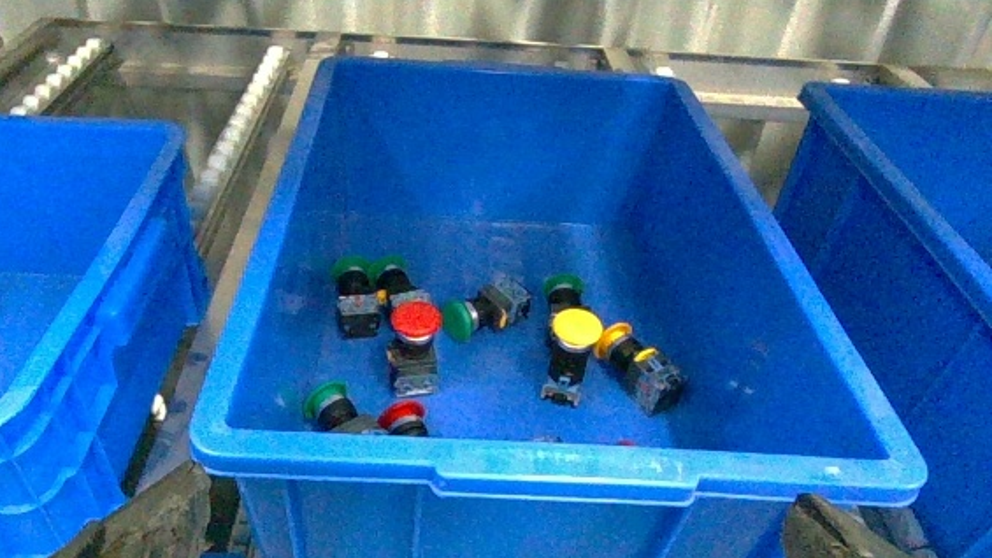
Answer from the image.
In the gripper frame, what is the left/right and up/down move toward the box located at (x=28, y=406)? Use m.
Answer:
Left 0.214 metres, then down 0.137 metres.
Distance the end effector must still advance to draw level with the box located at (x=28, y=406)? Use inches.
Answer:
8.5 inches.
